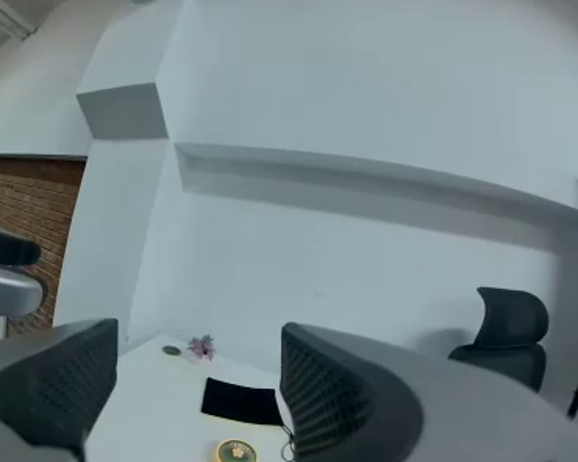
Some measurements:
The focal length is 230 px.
[INFO] the surface at (294, 328)–the surface at (183, 106) distance: 91 centimeters
[INFO] the surface at (230, 228)–the surface at (283, 225) distance: 20 centimeters
[INFO] the surface at (302, 53)–the surface at (253, 130) distance: 37 centimeters
[INFO] sensor-to-surface at (183, 106) distance: 75 centimeters
[INFO] the surface at (78, 284) distance from lens: 67 centimeters
[INFO] sensor-to-surface at (283, 225) distance: 87 centimeters
[INFO] the surface at (302, 53) compared to the surface at (294, 328), nearer: The surface at (294, 328)
[INFO] estimated depth of the surface at (230, 228): 87 centimeters
